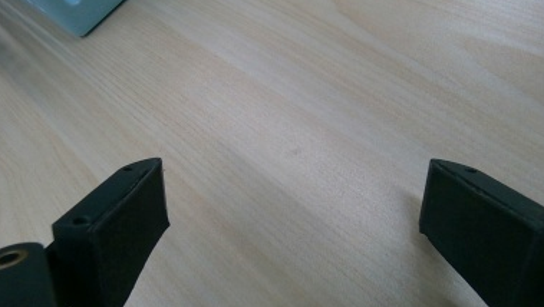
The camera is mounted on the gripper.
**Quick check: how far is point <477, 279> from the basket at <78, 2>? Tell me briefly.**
They're about 8in apart.

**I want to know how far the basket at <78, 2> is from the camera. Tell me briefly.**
The basket at <78, 2> sits about 6in away.

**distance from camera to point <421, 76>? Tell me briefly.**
About 5in.

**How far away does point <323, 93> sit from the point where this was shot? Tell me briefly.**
Looks like 5in.

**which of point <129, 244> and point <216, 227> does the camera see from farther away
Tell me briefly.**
Looks like point <216, 227>.

